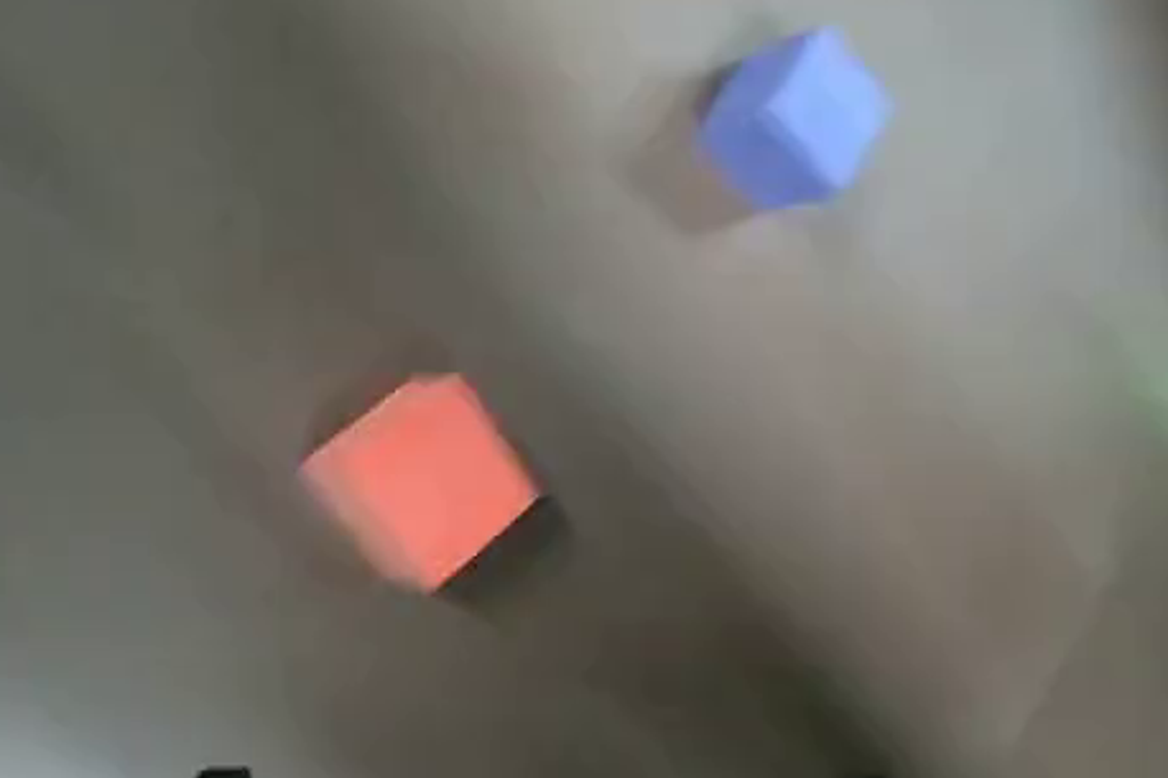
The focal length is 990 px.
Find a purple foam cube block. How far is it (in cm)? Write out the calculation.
Position in the image: (794, 121)
Opposite edges: (728, 177), (862, 68)
Span in the image = √((862 - 728)² + (177 - 68)²) = 173 px
Physical span ≈ 8.5 cm
Distance from the camera = focal length × physical span / span in the image = 990 × 8.5 / 173 = 48.6 cm
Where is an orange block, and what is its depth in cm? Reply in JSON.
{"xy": [422, 478], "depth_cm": 38.4}
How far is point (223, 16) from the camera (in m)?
0.396
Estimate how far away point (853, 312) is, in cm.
58.6
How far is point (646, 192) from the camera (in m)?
0.506
